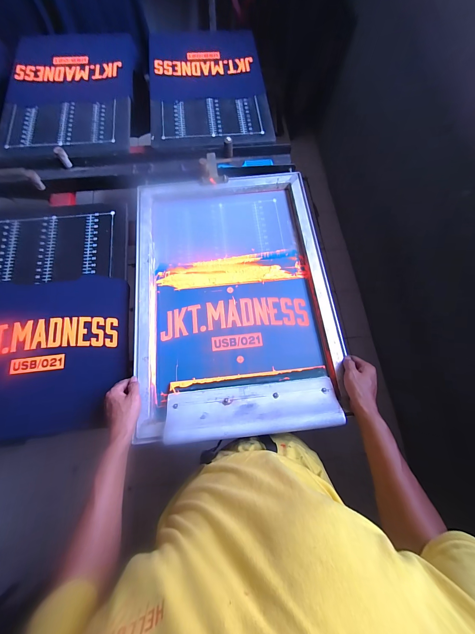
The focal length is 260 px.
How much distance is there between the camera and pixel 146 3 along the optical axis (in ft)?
4.047

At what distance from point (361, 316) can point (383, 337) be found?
0.526ft

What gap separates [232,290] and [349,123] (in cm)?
143.7

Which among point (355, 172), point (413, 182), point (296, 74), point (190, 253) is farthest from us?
point (296, 74)

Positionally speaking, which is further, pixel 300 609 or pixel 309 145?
pixel 309 145

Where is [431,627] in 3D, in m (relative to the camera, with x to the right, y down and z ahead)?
(0.135, 0.216, 0.178)

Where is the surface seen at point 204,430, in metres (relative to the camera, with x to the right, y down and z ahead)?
(-0.064, 0.216, 0.485)

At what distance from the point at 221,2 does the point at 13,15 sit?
39.82 inches

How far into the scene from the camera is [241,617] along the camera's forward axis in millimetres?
184

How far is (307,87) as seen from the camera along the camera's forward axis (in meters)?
1.596

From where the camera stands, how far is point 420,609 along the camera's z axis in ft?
0.615

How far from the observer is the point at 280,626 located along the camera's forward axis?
0.175 meters

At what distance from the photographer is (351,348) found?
57.75 inches

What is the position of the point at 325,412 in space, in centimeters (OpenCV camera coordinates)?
(17.1, 18.6, 49.8)

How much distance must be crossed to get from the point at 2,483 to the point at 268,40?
2797 mm

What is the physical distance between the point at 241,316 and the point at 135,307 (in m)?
0.253

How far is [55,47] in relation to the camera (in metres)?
0.902

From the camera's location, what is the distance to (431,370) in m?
1.101

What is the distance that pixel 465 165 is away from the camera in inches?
33.92

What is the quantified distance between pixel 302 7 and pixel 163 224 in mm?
1694

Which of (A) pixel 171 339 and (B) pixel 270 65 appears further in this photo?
(B) pixel 270 65

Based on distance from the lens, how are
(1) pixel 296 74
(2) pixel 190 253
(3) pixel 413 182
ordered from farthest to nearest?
(1) pixel 296 74, (3) pixel 413 182, (2) pixel 190 253

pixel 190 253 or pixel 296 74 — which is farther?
pixel 296 74
